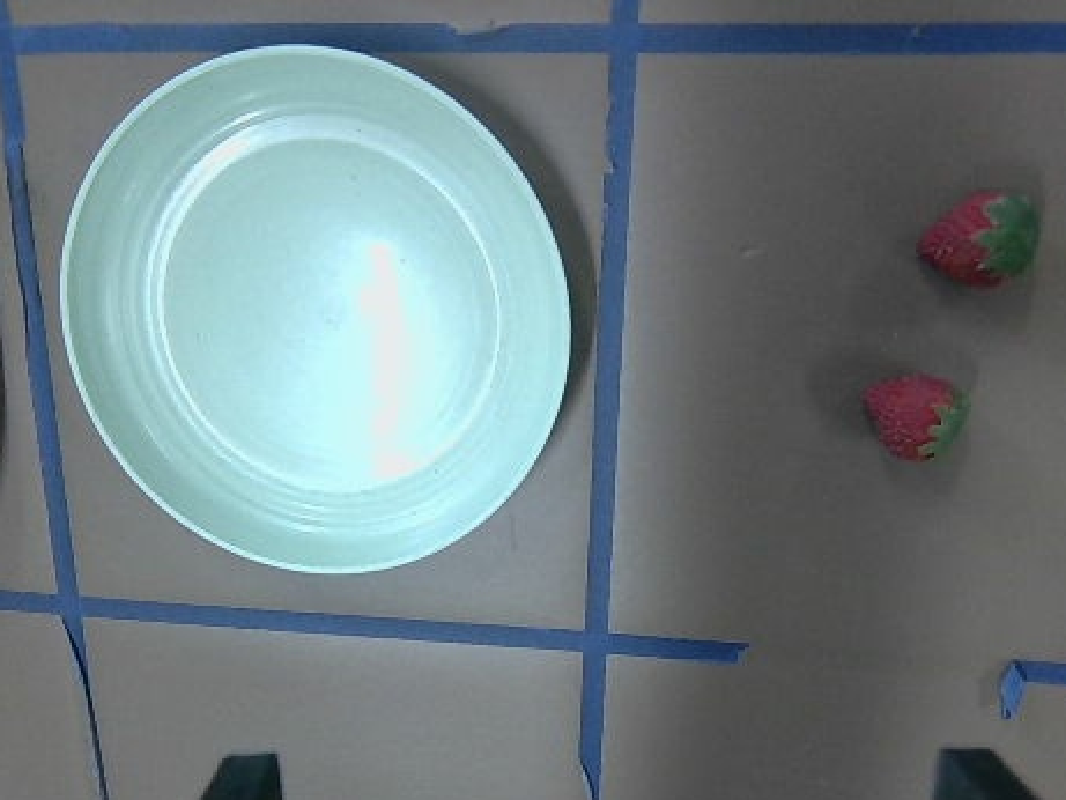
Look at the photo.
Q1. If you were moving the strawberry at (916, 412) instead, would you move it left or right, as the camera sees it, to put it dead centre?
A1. left

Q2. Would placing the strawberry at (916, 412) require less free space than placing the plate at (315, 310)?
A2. yes

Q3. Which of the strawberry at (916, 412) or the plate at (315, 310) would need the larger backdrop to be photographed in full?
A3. the plate

